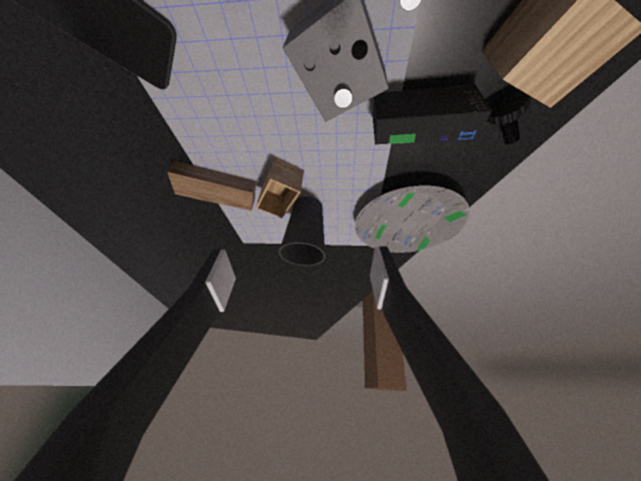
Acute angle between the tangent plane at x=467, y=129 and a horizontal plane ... 0°
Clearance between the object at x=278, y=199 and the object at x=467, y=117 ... 12.7 cm
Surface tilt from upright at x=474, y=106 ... 1°
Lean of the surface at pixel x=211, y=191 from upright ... 90°
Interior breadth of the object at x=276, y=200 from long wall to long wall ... 4.1 cm
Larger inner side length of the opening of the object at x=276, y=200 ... 7.0 cm
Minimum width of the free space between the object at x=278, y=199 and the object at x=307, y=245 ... 1.2 cm
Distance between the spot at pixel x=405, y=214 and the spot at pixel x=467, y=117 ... 21.5 cm
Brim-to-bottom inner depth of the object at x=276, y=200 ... 4.5 cm
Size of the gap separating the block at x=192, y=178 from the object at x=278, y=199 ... 1.0 cm
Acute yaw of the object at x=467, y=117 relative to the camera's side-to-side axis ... 7°
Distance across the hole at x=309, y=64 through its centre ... 1.1 cm
